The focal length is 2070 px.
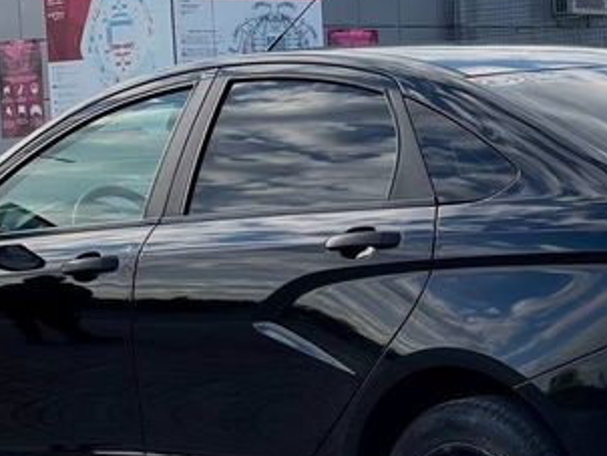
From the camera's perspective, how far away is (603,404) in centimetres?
498

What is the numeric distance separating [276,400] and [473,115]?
955 millimetres

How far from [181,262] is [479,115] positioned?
1.01 meters

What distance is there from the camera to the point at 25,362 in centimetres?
645

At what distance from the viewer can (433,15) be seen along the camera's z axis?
76.8 ft

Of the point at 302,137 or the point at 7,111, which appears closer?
the point at 302,137

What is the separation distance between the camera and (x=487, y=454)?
519 centimetres

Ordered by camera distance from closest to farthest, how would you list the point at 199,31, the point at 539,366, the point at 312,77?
the point at 539,366 → the point at 312,77 → the point at 199,31

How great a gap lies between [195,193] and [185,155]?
0.15 m

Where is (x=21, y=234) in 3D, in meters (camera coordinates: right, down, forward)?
(-0.90, 0.02, 6.64)

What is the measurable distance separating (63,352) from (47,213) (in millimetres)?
511

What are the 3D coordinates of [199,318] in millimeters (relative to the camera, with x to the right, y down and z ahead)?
(-294, 257, 5896)

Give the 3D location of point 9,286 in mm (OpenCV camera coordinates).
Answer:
(-918, 183, 6507)

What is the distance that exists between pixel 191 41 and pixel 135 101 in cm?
1429

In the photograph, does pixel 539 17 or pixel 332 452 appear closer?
pixel 332 452

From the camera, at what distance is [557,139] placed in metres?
5.37

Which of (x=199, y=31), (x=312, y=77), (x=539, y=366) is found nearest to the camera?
(x=539, y=366)

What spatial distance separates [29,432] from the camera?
648 cm

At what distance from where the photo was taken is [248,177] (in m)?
6.00

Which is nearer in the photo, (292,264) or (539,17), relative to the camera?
(292,264)

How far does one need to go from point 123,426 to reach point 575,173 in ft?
5.54

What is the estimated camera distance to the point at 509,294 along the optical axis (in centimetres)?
519

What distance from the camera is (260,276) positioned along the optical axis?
18.8 ft
